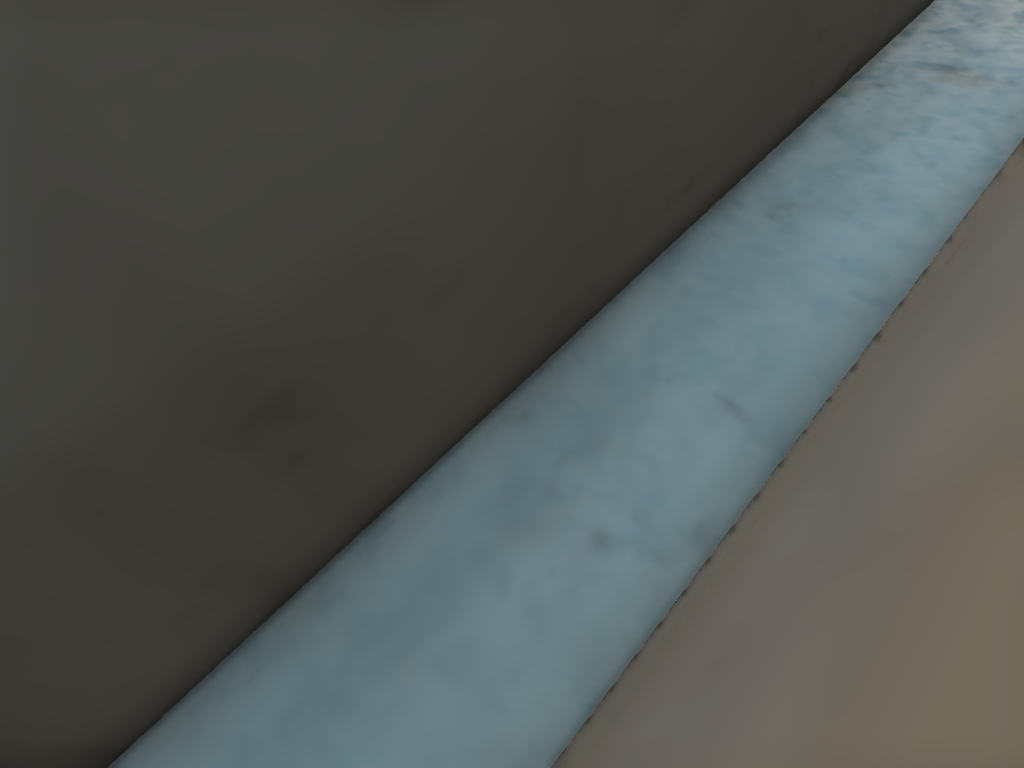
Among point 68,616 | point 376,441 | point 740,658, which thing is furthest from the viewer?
point 376,441

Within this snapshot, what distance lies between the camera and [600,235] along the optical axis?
15.36 inches

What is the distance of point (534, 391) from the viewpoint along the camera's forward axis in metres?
0.430

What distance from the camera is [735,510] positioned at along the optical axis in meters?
0.358

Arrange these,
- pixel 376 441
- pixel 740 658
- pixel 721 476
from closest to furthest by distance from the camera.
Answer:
pixel 740 658 < pixel 376 441 < pixel 721 476

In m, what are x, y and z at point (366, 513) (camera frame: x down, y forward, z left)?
(0.097, 0.369, 0.109)

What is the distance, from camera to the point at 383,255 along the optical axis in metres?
0.243

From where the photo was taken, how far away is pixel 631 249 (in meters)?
0.446

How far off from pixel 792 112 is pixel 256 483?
25.38 inches

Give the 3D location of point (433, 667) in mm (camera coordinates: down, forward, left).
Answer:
(187, 324, 52)

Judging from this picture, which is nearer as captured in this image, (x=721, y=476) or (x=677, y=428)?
(x=721, y=476)

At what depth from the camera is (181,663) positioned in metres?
0.308

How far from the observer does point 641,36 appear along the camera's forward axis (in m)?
0.291

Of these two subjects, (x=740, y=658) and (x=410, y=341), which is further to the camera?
(x=410, y=341)

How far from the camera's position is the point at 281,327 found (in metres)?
0.223

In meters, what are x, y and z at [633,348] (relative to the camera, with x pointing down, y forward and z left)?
(-0.032, 0.444, -0.110)

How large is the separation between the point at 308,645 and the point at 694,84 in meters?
0.489

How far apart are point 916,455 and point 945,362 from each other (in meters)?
0.034

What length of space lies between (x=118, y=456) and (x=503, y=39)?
0.245 meters

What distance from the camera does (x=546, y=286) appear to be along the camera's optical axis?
1.226ft

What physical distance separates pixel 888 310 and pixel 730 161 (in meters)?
0.206

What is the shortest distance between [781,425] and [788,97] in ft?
1.202
